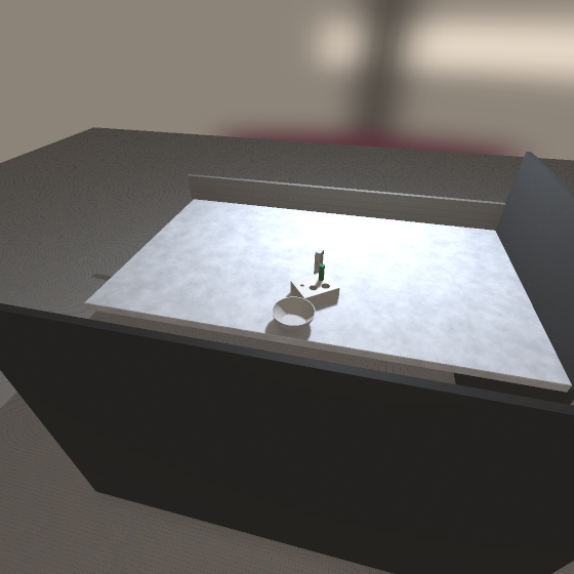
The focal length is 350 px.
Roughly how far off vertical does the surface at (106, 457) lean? roughly 0 deg
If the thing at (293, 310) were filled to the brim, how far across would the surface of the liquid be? roughly 5.1 in
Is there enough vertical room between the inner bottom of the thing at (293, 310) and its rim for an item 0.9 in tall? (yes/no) yes
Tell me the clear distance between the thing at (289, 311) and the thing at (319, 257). roughly 7.1 in
